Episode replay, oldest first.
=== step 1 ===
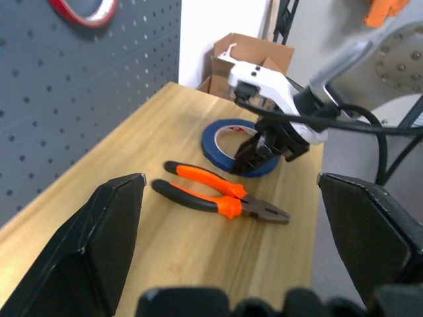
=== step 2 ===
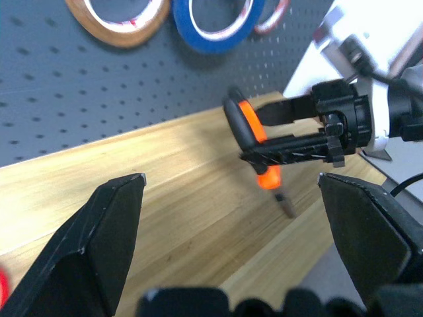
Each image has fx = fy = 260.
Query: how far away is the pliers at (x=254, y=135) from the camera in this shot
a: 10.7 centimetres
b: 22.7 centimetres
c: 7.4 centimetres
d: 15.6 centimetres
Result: b
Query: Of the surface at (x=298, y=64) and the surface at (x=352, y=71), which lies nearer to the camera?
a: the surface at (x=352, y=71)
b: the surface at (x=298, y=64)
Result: a
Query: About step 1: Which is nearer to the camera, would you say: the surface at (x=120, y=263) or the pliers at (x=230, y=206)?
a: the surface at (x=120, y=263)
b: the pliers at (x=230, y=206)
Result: a
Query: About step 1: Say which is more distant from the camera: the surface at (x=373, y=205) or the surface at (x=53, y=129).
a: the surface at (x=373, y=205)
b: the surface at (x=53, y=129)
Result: b
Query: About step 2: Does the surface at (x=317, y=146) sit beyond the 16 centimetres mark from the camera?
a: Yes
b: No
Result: a
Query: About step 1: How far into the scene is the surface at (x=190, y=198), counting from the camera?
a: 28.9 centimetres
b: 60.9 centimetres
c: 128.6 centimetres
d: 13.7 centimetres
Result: a
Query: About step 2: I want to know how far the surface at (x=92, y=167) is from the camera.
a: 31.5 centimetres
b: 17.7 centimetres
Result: a
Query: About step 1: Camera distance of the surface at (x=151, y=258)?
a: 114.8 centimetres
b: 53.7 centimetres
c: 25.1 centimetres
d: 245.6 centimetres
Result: c
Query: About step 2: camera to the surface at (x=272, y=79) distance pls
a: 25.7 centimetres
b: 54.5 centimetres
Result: b
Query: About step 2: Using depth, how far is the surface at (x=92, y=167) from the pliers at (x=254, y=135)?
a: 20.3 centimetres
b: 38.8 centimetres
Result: a
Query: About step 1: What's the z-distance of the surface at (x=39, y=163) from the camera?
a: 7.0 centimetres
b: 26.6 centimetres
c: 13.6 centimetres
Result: b
